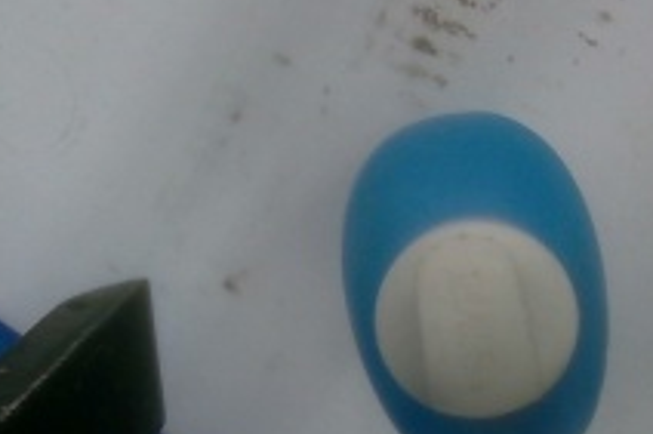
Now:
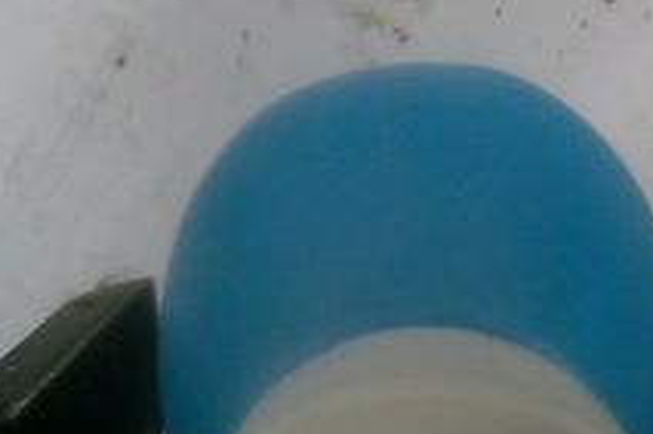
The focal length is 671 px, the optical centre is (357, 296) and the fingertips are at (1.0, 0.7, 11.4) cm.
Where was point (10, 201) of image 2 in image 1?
[157, 225]
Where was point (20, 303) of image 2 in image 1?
[166, 301]
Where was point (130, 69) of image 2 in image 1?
[243, 122]
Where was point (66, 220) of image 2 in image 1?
[198, 236]
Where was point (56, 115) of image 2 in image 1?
[189, 159]
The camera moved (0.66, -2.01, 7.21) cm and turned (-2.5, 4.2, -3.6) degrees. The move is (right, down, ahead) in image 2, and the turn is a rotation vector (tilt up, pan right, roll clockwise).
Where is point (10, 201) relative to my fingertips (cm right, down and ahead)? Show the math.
Same point in image 1: (157, 225)
Lens distortion: small
With the camera's turn undone = (157, 225) rotated by (2.5, -4.2, 3.6) degrees = (107, 179)
Shift in x = 107 − 10 = 97 px
Pixels from centre = 107 − 357 = -250 px
Depth = (focal length × move right − pixels from centre × move ahead) / shift = (671 × 0.66 − (-250) × 7.21) / 97 = (442.86 − (-1802.5)) / 97 = 2245.36 / 97 = 23.1 cm
Right of the camera = (x − centre x) × depth / focal length = (10 − 357) × 23.1 / 671 = -11.9 cm
Down from the camera = (y − centre y) × depth / focal length = (201 − 296) × 23.1 / 671 = -3.3 cm
Offset = (right, down, depth) − fingertips = (-11.9, -3.3, 23.1) − (1.0, 0.7, 11.4) = (-12.9, -4.0, 11.7) cm
Is that point where the fingertips would close? no
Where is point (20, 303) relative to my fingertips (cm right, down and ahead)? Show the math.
Same point in image 1: (166, 301)
Lens distortion: small
With the camera's turn undone = (166, 301) rotated by (2.5, -4.2, 3.6) degrees = (112, 258)
Shift in x = 112 − 20 = 92 px
Pixels from centre = 112 − 357 = -245 px
Depth = (focal length × move right − pixels from centre × move ahead) / shift = (671 × 0.66 − (-245) × 7.21) / 92 = (442.86 − (-1766.45)) / 92 = 2209.31 / 92 = 24.0 cm
Right of the camera ≈ -12.2 cm
Down from the camera ≈ 0.3 cm
Offset = (right, down, depth) − fingertips = (-12.2, 0.3, 24.0) − (1.0, 0.7, 11.4) = (-13.2, -0.4, 12.6) cm
Is that point where the fingertips would close? no
